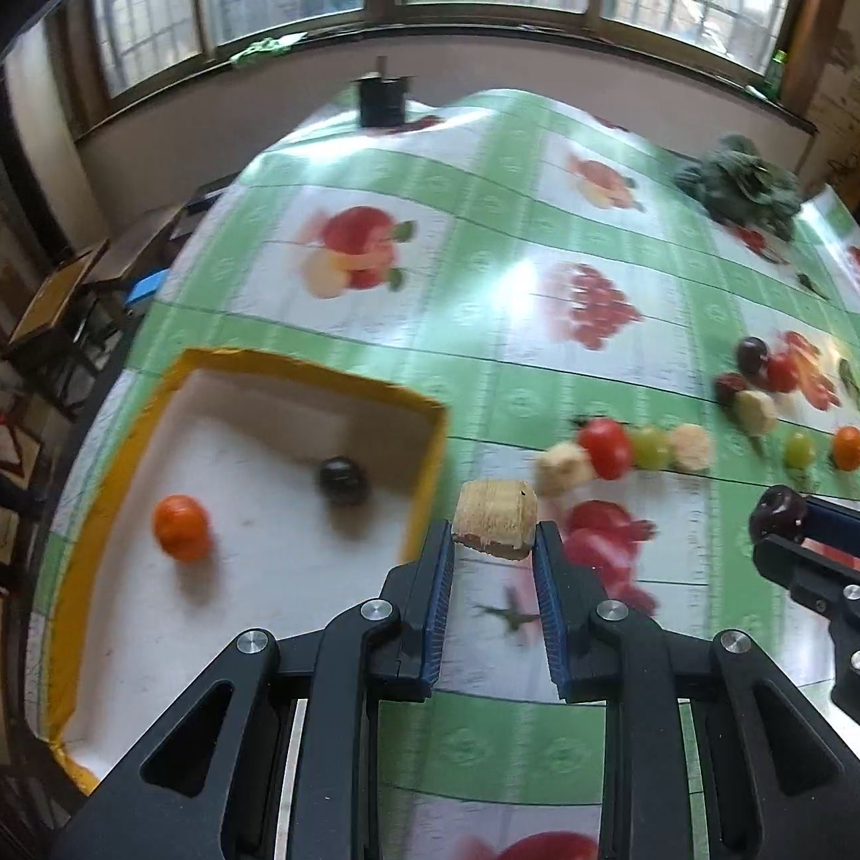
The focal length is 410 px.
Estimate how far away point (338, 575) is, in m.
0.190
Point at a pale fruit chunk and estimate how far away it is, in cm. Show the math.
Position in the image: (496, 525)
Edges: (456, 506), (535, 525)
Span in pixels = sqrt((535 - 456)**2 + (525 - 506)**2) = 81 px
True span ~ 2.3 cm
Distance = focal length * true span / span in pixels = 410 * 2.3 / 81 = 11.6 cm
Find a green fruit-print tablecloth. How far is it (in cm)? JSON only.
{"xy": [496, 333], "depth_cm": 27.2}
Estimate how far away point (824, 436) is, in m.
0.257
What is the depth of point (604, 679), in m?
0.064
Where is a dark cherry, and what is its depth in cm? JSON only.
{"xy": [778, 514], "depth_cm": 12.9}
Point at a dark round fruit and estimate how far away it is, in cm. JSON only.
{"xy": [343, 480], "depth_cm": 19.3}
